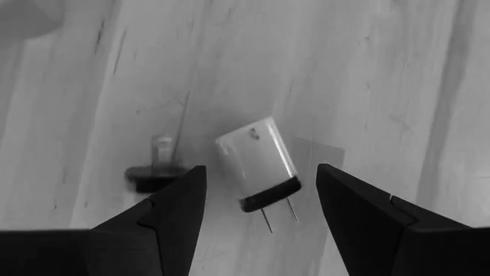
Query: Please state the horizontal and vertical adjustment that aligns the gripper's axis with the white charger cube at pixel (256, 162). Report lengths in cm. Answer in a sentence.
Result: It needs 0.5 centimeters to the left and 0.7 centimeters up.
